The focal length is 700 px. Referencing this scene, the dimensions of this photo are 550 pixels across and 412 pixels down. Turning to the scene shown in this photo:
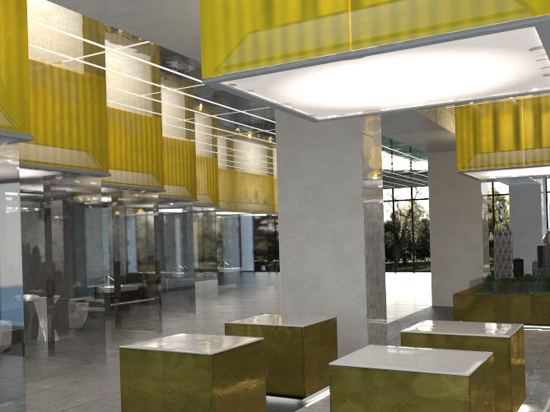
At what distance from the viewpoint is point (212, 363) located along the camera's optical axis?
8164 mm

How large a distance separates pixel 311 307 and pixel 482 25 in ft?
27.1

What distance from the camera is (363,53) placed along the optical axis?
701cm

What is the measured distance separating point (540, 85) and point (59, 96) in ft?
25.3

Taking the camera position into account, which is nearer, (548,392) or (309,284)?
(548,392)

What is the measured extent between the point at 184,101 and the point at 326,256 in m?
5.79

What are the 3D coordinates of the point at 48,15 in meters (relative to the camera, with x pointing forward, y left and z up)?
(10.17, 3.28, 2.88)

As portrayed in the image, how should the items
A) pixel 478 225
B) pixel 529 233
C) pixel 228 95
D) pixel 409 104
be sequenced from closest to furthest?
pixel 409 104, pixel 228 95, pixel 478 225, pixel 529 233

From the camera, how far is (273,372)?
36.3 feet

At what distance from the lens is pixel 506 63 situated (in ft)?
26.4

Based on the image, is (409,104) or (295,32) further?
(409,104)

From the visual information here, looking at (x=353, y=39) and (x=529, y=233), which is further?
(x=529, y=233)

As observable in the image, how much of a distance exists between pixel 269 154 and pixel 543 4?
75.2 feet

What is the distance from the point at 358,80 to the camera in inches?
325

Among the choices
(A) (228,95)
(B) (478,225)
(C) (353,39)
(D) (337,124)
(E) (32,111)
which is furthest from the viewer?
(B) (478,225)

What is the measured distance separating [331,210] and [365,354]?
19.6 ft

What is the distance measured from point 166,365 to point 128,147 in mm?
10314

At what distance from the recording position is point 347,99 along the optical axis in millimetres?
9350

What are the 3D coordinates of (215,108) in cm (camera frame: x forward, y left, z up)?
(1861, 152, 253)

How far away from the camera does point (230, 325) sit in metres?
11.3

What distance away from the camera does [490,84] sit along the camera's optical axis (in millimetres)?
9069

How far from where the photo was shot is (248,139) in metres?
24.7

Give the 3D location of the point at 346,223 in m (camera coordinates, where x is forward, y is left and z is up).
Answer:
(13.94, -1.25, -0.33)
